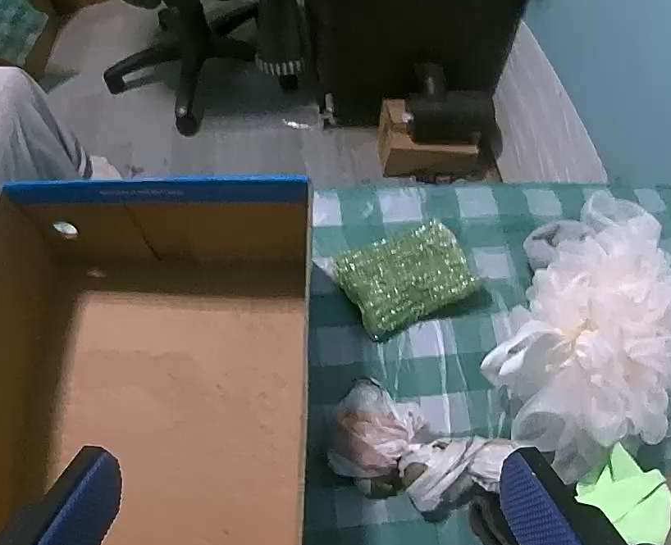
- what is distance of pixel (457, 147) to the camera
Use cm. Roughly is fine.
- 127 cm
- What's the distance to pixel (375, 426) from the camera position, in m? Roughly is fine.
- 0.31 m
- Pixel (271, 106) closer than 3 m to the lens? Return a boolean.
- true
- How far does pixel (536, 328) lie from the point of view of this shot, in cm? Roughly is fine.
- 28 cm
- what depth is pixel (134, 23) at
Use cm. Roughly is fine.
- 164 cm
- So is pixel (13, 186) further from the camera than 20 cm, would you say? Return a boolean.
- true
